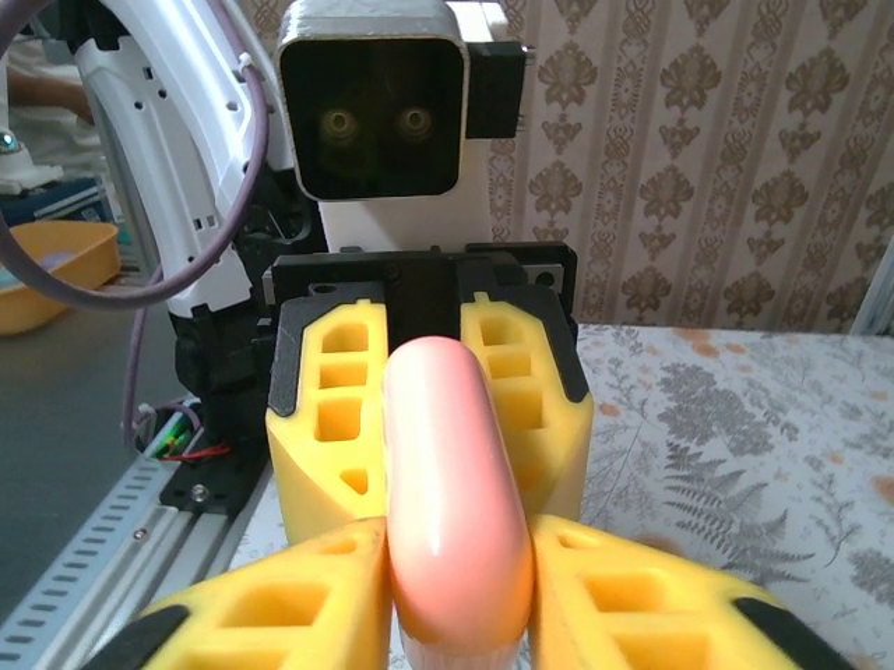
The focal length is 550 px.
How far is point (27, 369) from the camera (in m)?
0.61
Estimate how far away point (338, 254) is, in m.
0.16
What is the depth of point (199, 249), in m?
0.40
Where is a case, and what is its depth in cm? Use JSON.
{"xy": [454, 489], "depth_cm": 7.9}
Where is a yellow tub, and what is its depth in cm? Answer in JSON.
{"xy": [95, 254], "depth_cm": 74.7}
